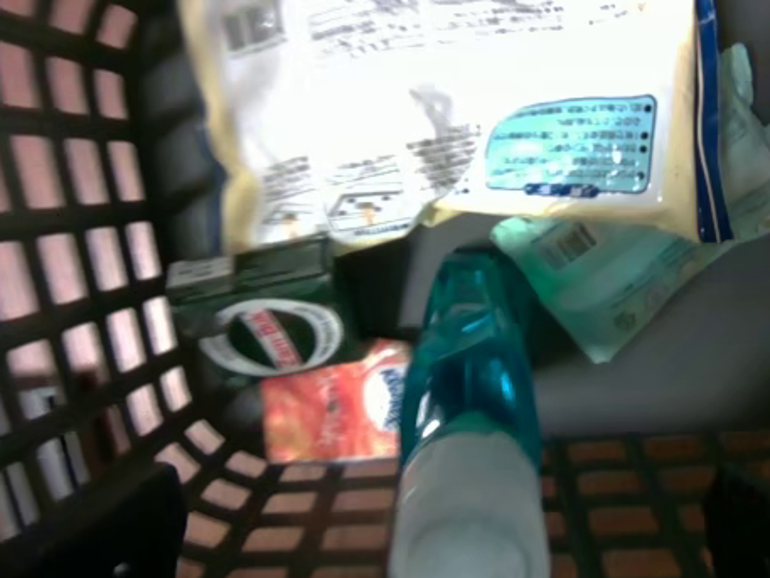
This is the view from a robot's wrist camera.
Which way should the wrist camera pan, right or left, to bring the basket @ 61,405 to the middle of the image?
left
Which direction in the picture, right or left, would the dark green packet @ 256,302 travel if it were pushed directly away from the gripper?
left
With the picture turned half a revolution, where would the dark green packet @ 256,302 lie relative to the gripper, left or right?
right
